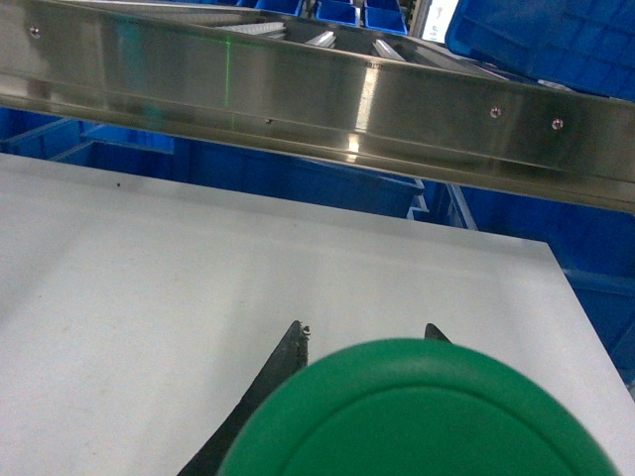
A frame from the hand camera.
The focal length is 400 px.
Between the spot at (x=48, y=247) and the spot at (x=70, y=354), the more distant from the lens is the spot at (x=48, y=247).
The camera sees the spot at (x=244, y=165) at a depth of 72.3 centimetres.
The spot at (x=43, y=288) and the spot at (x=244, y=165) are 44.3 centimetres apart.
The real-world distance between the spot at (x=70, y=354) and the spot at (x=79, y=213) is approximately 17.4 centimetres.
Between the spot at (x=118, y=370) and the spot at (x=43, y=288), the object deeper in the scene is the spot at (x=43, y=288).
